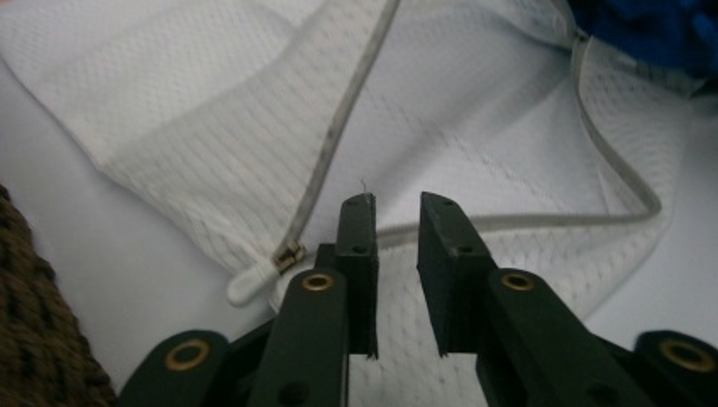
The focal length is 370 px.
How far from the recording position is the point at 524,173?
0.576ft

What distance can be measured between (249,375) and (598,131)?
0.656 ft

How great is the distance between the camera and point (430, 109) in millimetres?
204

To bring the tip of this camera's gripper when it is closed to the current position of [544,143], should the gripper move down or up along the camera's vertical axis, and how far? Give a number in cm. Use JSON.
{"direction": "up", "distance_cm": 3.8}

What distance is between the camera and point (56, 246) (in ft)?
0.53

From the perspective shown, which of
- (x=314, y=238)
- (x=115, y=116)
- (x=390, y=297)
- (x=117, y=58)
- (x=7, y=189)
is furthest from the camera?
(x=117, y=58)

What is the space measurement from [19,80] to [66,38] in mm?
47

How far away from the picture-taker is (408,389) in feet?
0.41

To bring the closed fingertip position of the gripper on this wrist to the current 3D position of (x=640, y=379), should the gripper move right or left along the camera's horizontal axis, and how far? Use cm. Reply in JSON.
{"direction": "right", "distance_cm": 3.5}

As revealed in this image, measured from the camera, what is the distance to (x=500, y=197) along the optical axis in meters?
0.17

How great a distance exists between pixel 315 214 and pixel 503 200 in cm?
8.5

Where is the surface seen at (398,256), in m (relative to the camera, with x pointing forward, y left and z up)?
(0.145, -0.015, -0.021)

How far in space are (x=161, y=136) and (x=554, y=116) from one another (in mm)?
210

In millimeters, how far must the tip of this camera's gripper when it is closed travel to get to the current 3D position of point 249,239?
57

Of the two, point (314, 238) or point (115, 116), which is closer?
point (314, 238)

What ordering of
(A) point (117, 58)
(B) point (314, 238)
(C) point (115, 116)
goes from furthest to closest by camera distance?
1. (A) point (117, 58)
2. (C) point (115, 116)
3. (B) point (314, 238)

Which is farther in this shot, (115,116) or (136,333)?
(115,116)

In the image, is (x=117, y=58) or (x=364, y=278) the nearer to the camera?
(x=364, y=278)

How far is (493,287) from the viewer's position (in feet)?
0.23

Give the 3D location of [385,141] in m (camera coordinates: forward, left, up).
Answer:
(0.190, -0.013, 0.032)

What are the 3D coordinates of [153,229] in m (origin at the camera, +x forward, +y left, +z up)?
(0.163, 0.092, -0.012)

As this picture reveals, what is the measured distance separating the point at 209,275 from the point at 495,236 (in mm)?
118

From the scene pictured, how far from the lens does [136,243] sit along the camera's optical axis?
160 millimetres

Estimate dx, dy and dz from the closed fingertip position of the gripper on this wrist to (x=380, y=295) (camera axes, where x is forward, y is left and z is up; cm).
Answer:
(1.8, 0.2, -2.5)

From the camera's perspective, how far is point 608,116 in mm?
193

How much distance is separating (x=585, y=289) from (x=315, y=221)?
0.11 metres

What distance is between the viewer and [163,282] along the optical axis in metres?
0.15
